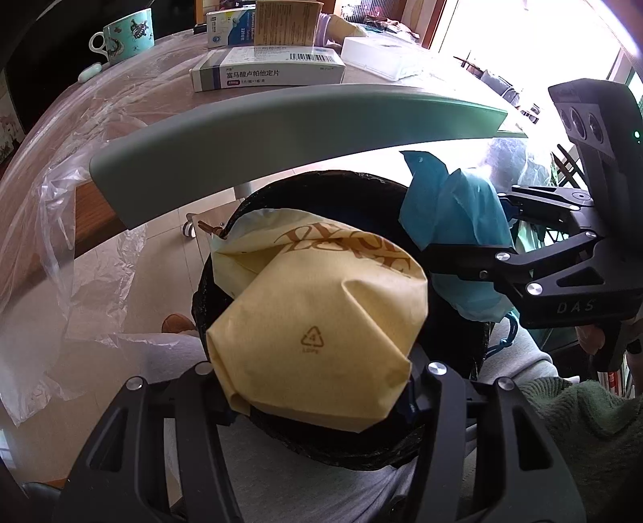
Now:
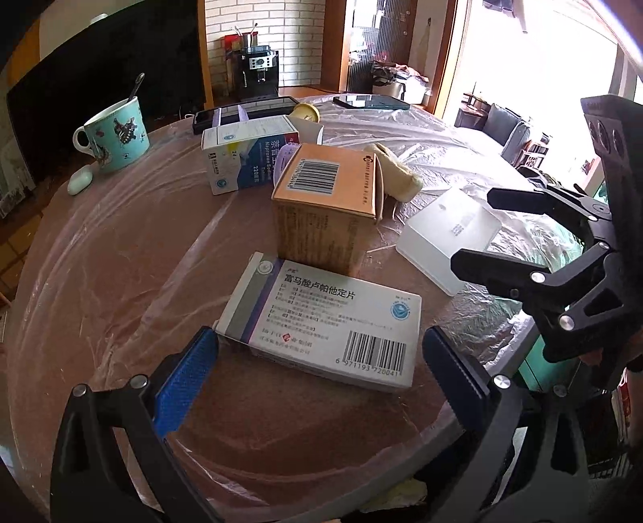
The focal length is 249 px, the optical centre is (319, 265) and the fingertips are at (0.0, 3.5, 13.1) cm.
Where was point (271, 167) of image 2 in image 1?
[254, 28]
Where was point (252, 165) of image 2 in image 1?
[240, 27]
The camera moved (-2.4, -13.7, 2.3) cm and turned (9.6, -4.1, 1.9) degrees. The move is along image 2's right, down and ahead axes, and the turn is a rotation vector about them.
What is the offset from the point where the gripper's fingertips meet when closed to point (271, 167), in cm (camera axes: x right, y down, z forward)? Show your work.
In image 1: (254, 28)
Lens distortion: too large to triangulate
Depth by eye ≈ 19.1 cm
Right of the camera ≈ -4.0 cm
Down from the camera ≈ -8.0 cm
Offset = (right, down, depth) − fingertips = (-4.0, -8.0, 19.1) − (0.0, 3.5, 13.1) = (-4.0, -11.5, 6.0) cm
Between the fingers? no
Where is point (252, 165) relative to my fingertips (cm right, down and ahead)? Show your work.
In image 1: (240, 27)
Lens distortion: too large to triangulate
Depth by eye ≈ 18.3 cm
Right of the camera ≈ -5.4 cm
Down from the camera ≈ -8.0 cm
Offset = (right, down, depth) − fingertips = (-5.4, -8.0, 18.3) − (0.0, 3.5, 13.1) = (-5.4, -11.5, 5.2) cm
Between the fingers? no
